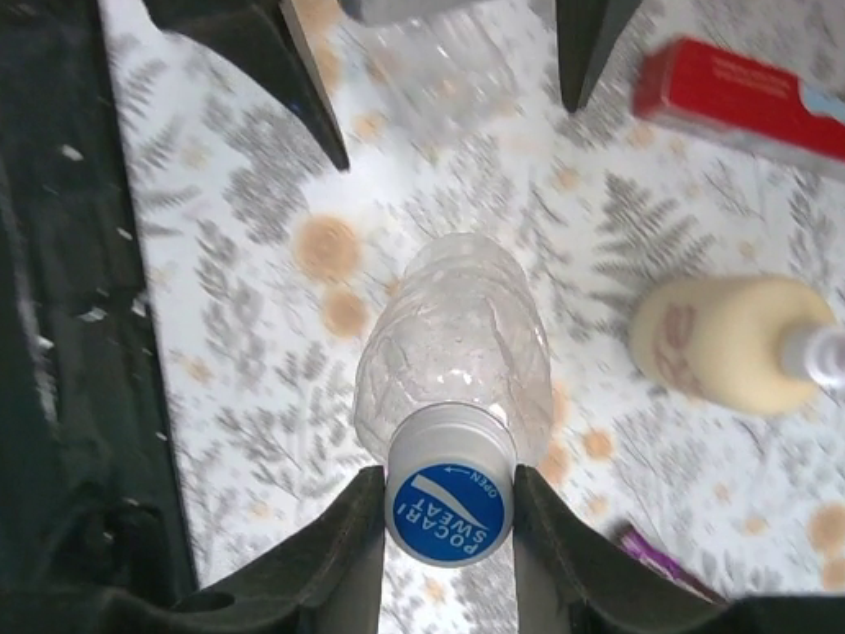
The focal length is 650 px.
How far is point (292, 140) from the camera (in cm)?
39.0
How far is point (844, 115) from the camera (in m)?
0.40
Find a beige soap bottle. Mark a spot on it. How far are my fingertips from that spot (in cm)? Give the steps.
Where the fingertips would meet: pixel (451, 478), depth: about 14.9 cm
Beige soap bottle: pixel (742, 343), depth: about 33.2 cm
Forward = object depth - fingertip depth = 33.2 - 14.9 = 18.3 cm
Right of the fingertips: about 14.9 cm
Down from the fingertips: about -4.6 cm
Total distance = sqrt(forward^2 + right^2 + down^2) = sqrt(18.3^2 + 14.9^2 + (-4.6)^2) = 24.0 cm
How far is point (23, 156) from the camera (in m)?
0.37
